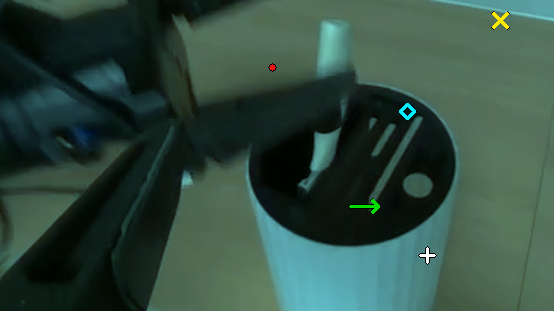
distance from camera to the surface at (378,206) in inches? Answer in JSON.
{"answer_in": 12.9}
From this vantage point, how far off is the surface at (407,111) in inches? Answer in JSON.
{"answer_in": 14.3}
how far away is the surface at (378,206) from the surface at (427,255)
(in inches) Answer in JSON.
{"answer_in": 2.3}
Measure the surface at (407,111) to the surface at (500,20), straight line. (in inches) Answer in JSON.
{"answer_in": 17.7}
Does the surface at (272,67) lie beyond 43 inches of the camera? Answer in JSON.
{"answer": false}
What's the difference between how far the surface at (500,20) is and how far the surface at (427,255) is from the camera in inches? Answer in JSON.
{"answer_in": 14.2}
